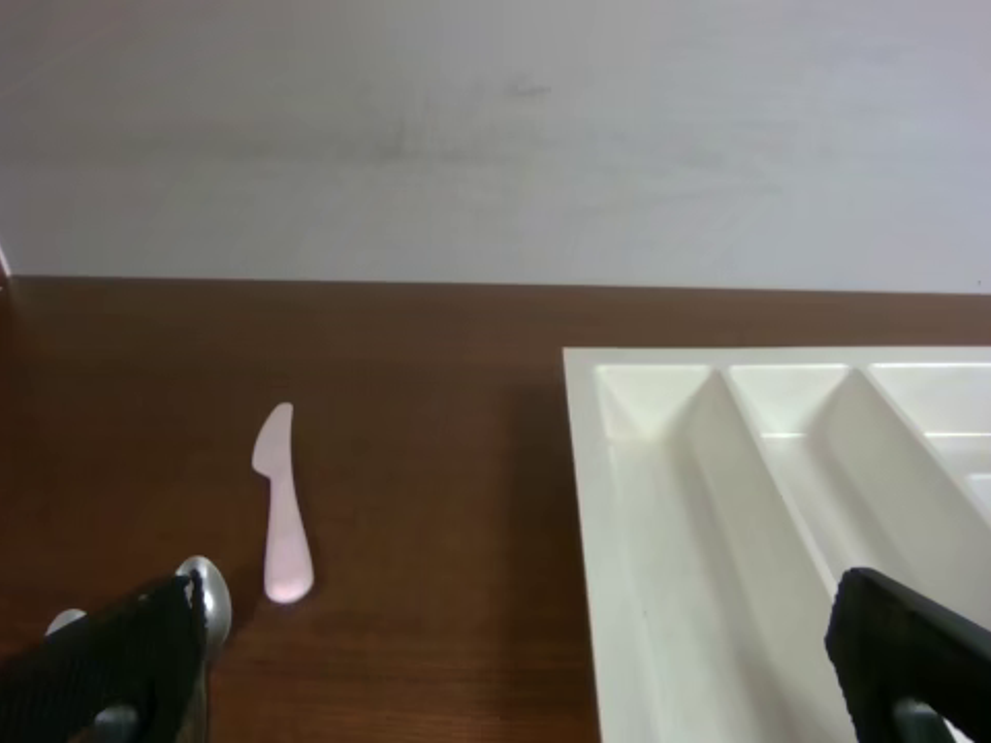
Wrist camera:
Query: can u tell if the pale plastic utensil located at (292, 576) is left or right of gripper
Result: left
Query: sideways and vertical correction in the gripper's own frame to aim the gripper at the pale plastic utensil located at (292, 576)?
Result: 10.5 cm left and 14.7 cm down
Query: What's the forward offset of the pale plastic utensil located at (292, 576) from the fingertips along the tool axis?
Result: 16.4 cm
